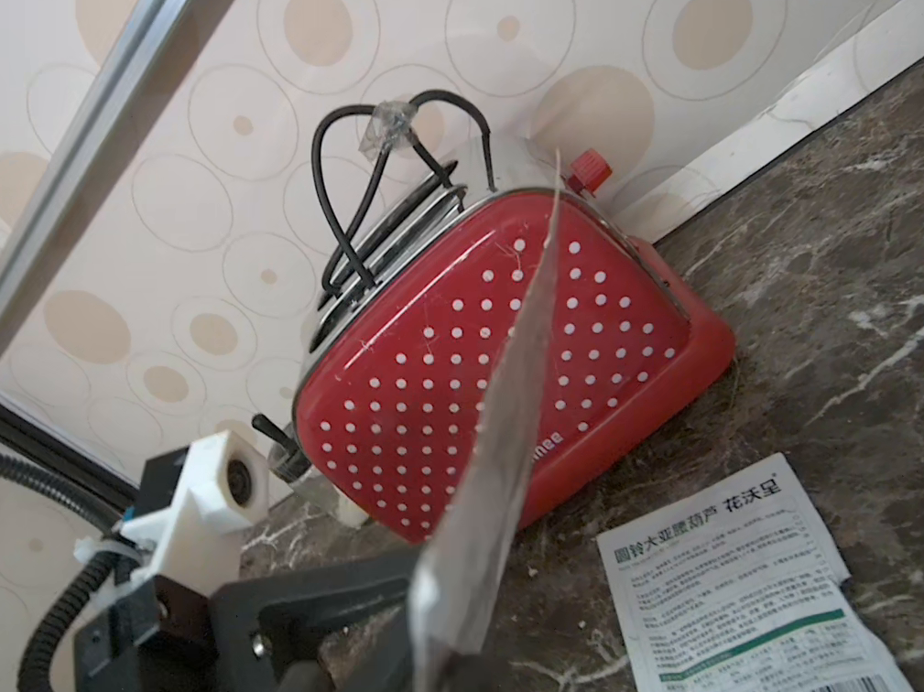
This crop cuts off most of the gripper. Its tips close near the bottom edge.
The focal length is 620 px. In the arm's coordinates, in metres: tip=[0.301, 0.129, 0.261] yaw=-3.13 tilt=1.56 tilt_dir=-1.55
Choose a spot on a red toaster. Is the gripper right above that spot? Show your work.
Red toaster: at (423, 291)
Spot straight below the gripper: below the image
Error right in the image ~ -0.027 m
Error up in the image ~ 0.274 m
Image right, in the arm's axes = (cos(yaw), sin(yaw)) = (cos(-3.13), sin(-3.13)) = (-1.000, -0.012)
Image up, in the arm's axes = (-sin(yaw), cos(yaw)) = (0.012, -1.000)
Move = error right * image right + error up * image up = -0.027 * (-1.000, -0.012) + 0.274 * (0.012, -1.000) = (0.030, -0.274) m
Target = tip + move = (0.301, 0.129) + (0.030, -0.274) = (0.331, -0.145) m
Length of the move = sqrt(0.030**2 + (-0.274)**2) = 0.276 m
Lined up (within 0.02 m)? 0.276 >= 0.02, so no
